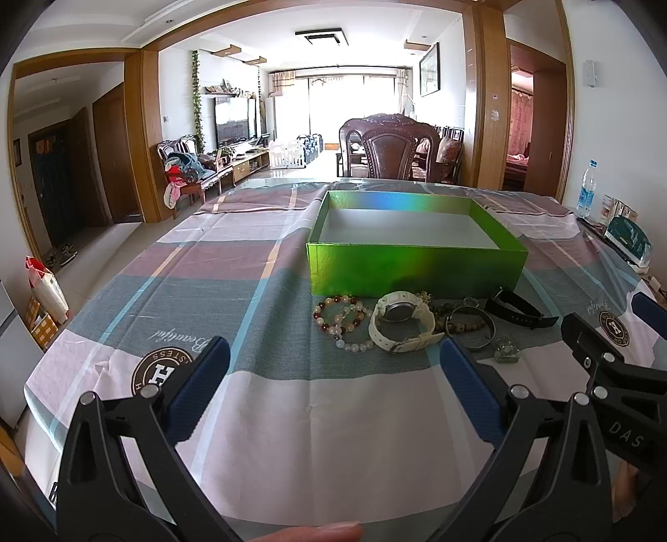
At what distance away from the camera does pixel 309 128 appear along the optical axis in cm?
525.9

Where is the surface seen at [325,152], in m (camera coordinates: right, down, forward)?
(-0.173, -2.405, 5.165)

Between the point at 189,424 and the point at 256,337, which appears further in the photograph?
the point at 256,337

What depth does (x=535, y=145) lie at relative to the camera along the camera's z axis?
2253 mm

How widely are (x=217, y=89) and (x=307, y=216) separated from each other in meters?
4.37

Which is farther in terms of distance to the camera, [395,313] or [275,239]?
[275,239]

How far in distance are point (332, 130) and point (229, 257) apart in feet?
18.78

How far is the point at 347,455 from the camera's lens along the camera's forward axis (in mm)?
151

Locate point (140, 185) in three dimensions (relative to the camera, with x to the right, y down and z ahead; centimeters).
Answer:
(-244.5, -99.8, 245.7)

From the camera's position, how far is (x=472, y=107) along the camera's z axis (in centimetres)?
178.2

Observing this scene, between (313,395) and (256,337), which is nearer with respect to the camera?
(313,395)

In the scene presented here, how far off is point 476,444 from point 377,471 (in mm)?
83

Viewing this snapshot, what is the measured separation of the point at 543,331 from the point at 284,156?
5121 mm

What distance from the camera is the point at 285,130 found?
5312 millimetres

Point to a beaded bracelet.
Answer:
[342, 319]

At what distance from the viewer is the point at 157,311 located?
0.923 ft

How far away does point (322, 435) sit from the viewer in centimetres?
16.6

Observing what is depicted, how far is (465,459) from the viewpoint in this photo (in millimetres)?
134

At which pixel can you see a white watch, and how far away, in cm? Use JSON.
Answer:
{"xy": [402, 323], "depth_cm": 27.0}
